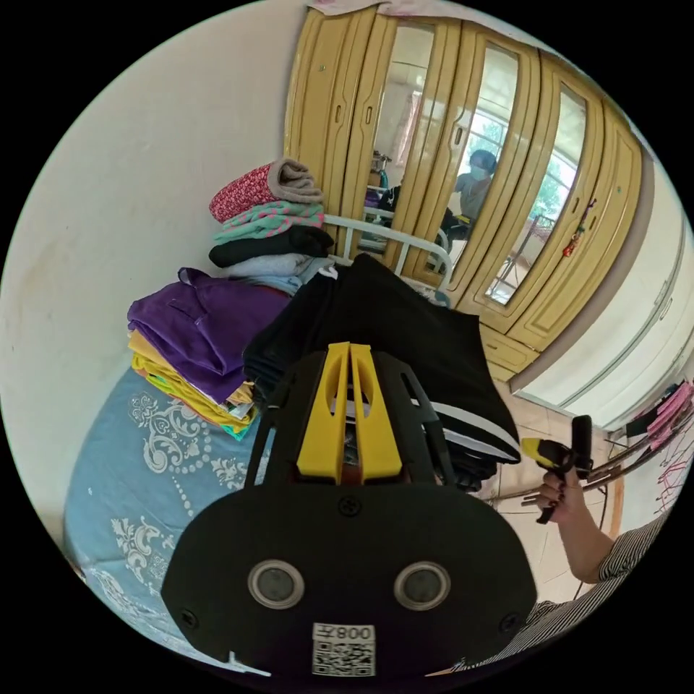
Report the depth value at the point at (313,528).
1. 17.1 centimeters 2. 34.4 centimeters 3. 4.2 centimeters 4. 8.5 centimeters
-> 3
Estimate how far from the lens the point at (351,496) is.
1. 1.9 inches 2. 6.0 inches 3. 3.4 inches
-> 1
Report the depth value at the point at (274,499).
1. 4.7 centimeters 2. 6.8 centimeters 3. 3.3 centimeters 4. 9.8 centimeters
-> 1
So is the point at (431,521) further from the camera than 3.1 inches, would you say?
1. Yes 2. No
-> 2
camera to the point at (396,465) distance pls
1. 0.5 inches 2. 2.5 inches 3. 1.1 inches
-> 2
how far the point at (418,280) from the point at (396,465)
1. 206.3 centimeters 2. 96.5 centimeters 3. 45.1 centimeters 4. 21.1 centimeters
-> 2
